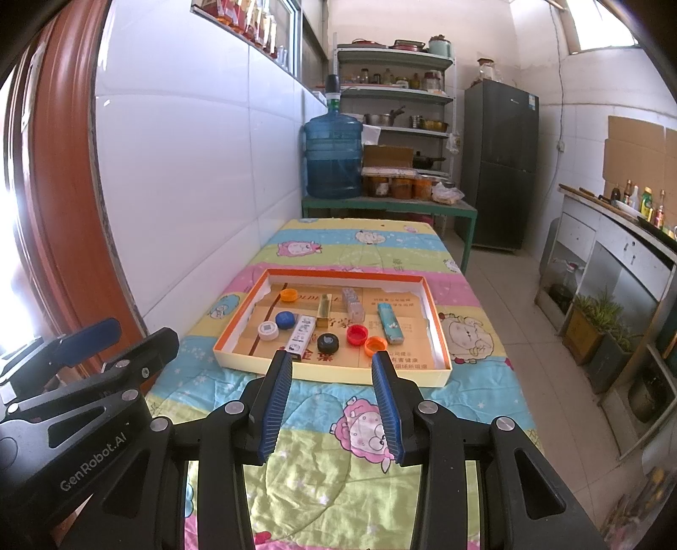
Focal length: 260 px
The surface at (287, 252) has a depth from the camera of 64.4 centimetres.
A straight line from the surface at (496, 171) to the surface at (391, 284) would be 192.0 centimetres long.
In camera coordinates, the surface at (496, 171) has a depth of 164.5 centimetres.
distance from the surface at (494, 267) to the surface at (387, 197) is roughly 118.7 centimetres
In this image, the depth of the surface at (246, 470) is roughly 20.5 centimetres.
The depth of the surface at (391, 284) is 47.6 centimetres.
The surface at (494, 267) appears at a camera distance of 174.2 centimetres.
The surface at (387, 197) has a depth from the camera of 115.3 centimetres.
